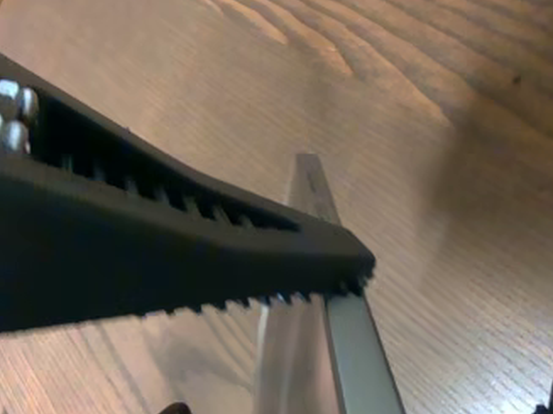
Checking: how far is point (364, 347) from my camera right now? Its depth is about 82 millimeters.
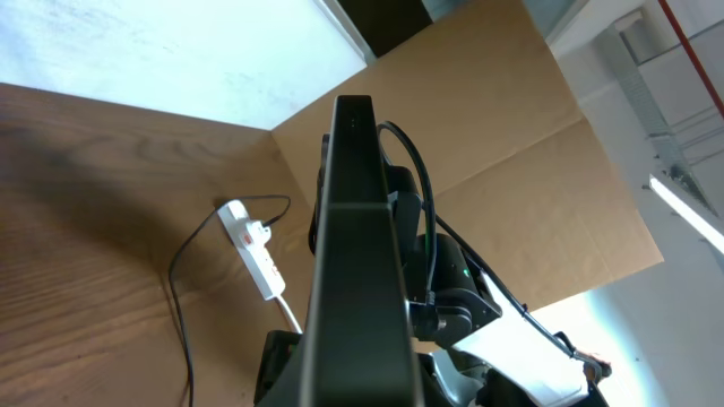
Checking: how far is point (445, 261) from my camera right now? Its depth is about 296 millimeters.
